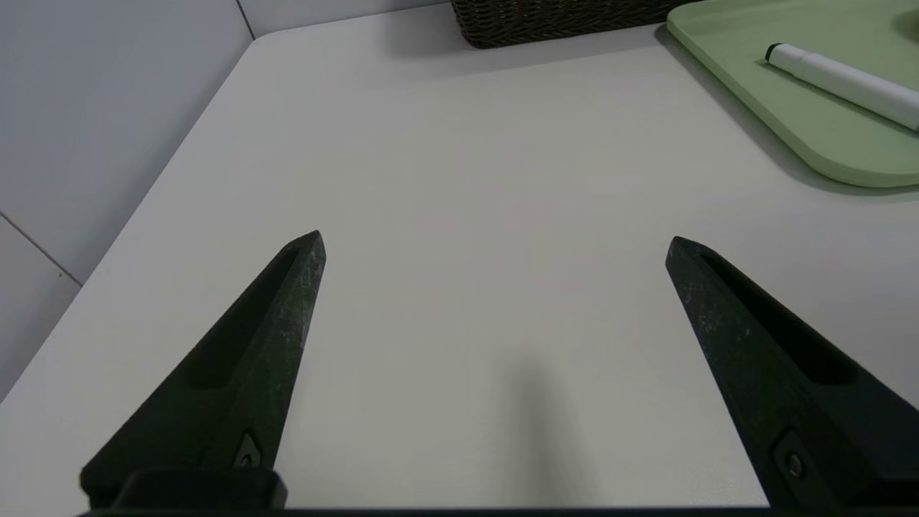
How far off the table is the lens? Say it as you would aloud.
one hundred seventy-one millimetres

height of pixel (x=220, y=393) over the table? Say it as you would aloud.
one hundred ten millimetres

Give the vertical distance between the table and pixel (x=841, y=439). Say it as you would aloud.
ninety-eight millimetres

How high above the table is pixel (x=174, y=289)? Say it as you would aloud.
zero millimetres

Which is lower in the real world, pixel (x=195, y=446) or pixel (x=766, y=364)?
pixel (x=766, y=364)

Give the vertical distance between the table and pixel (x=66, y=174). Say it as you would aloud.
forty-three millimetres

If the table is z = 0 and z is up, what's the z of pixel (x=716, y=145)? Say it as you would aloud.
zero millimetres

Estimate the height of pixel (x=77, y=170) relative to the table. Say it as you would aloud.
forty millimetres

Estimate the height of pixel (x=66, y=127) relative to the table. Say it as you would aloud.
sixty-one millimetres

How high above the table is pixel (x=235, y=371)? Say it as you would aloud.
one hundred nine millimetres

